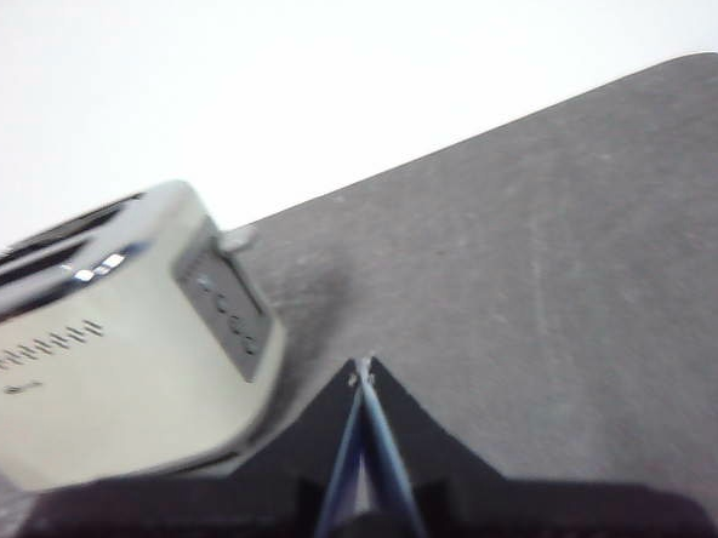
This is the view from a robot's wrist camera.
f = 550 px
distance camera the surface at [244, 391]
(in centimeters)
40.0 cm
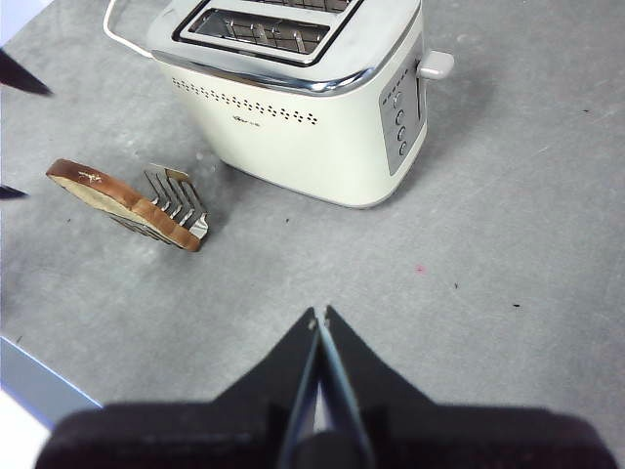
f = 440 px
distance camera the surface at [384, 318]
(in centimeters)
40.9 cm
